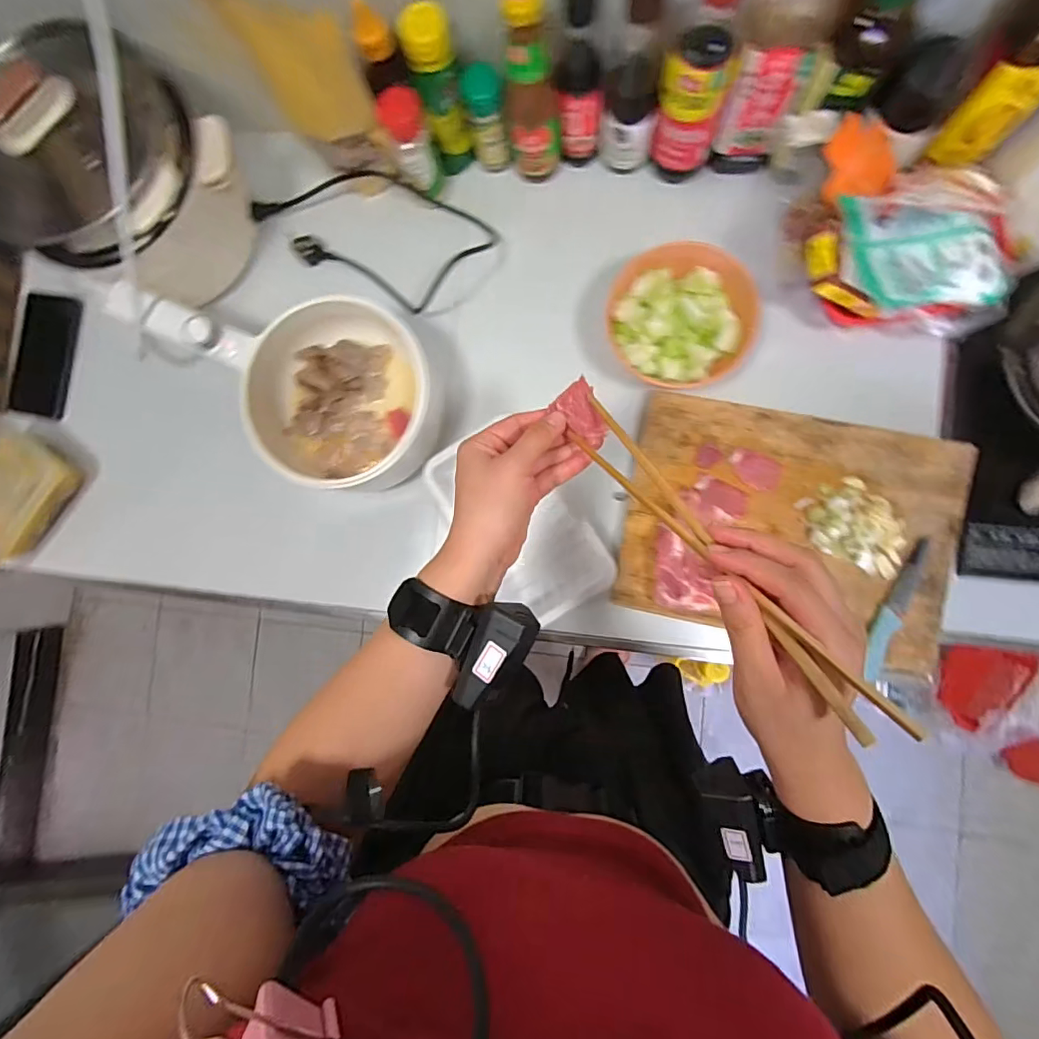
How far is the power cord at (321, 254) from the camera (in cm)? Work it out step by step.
Edge pixels: (251, 202), (437, 295)
True size ≈ 24.4 cm
Size in pixels = √((437 − 251)² + (295 − 202)²) = 208 px
Focal length ≈ 510 px
Depth = focal length × true size ÷ size in pixels = 510 × 24.4 ÷ 208 = 59.8 cm
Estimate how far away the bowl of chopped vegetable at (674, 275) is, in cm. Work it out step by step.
Edge pixels: (606, 315), (761, 315)
True size ≈ 16.2 cm
Size in pixels = 761 − 606 = 155 px
Depth = focal length × true size ÷ size in pixels = 510 × 16.2 ÷ 155 = 53.3 cm
